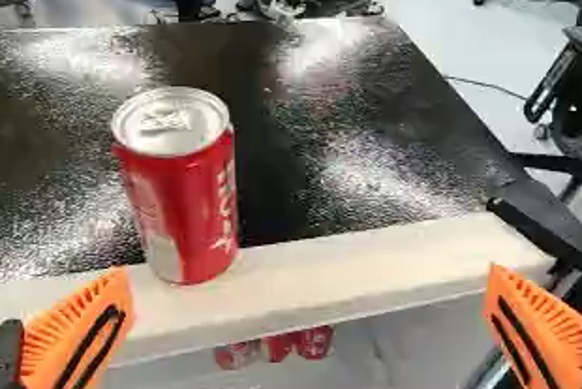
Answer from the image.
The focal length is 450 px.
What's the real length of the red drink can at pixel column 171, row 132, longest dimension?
0.109 metres
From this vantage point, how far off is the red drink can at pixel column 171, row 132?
0.210 metres
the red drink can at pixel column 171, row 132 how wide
0.054 metres
